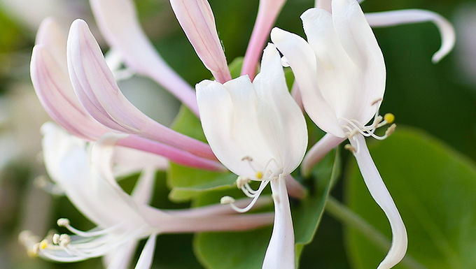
* **deeper object, the curled white petal at (417, 18) vs the honeysuckle flower at (109, 111):** curled white petal
